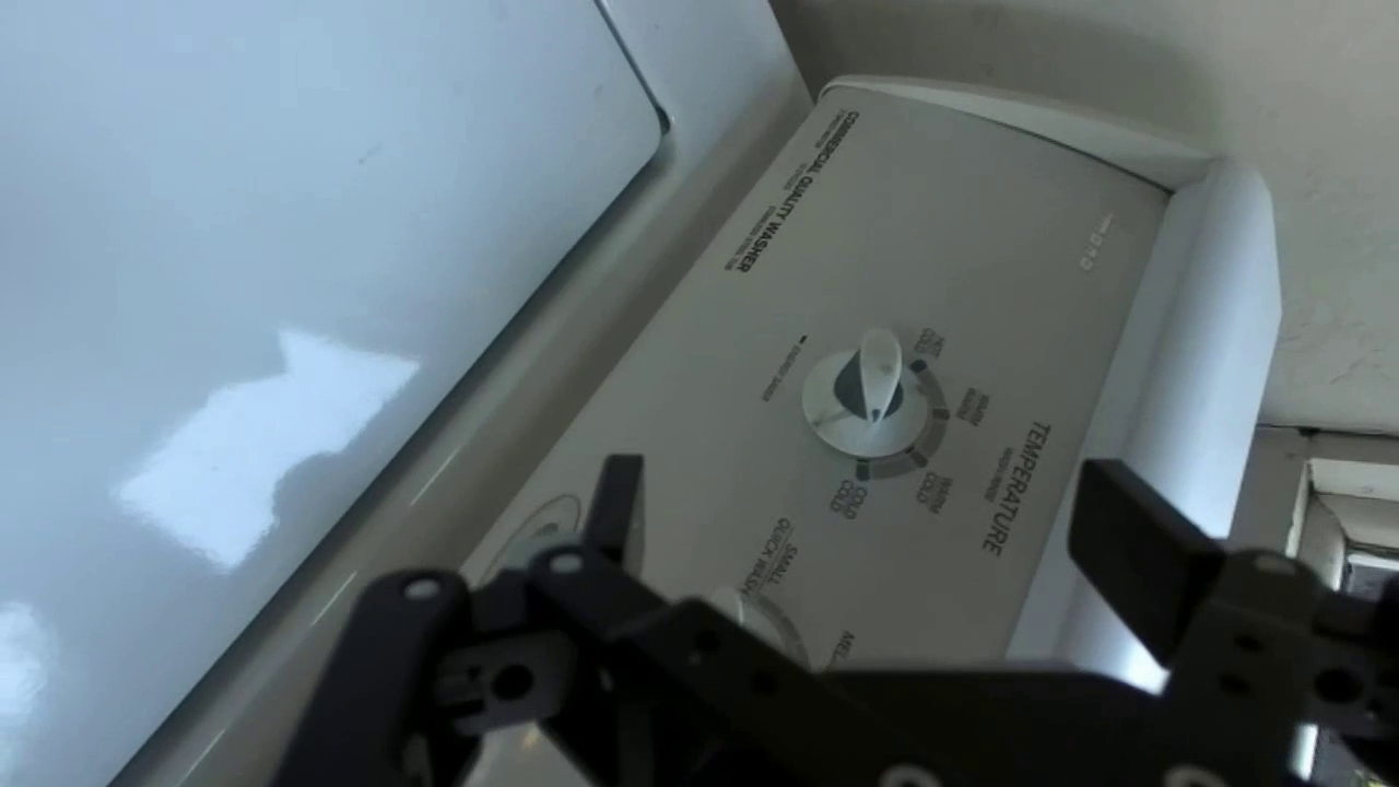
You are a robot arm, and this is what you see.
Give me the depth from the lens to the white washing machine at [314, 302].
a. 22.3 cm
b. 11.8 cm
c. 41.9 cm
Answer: a
